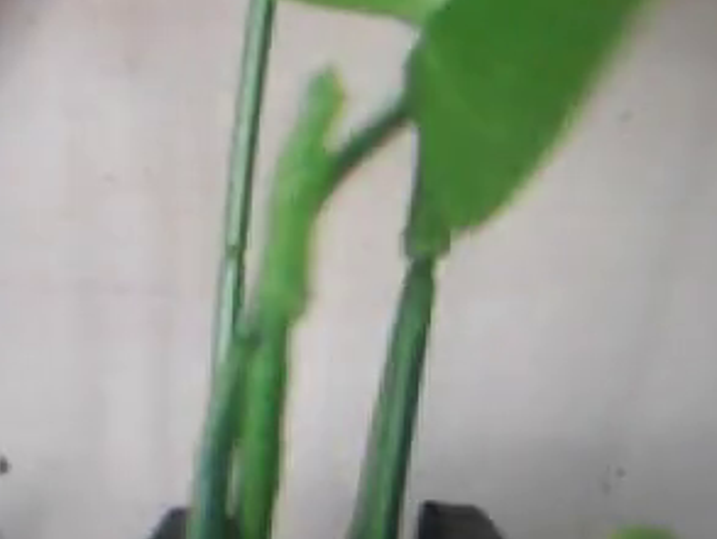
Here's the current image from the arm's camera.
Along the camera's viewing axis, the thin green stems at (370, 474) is 15.8 cm out.
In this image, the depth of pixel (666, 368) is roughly 16.9 cm.
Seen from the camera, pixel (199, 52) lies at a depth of 16.2 cm.
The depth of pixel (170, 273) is 15.7 cm.
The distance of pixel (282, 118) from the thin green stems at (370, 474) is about 4.9 cm.
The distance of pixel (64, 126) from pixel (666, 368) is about 8.8 cm.
